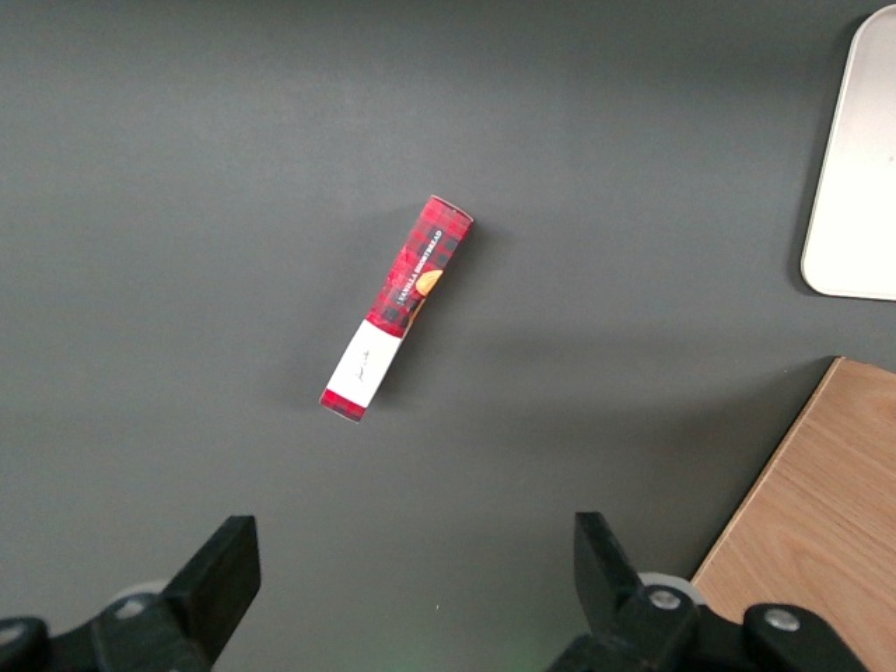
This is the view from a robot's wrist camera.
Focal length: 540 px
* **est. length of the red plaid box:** 212 mm.
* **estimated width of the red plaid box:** 36 mm.
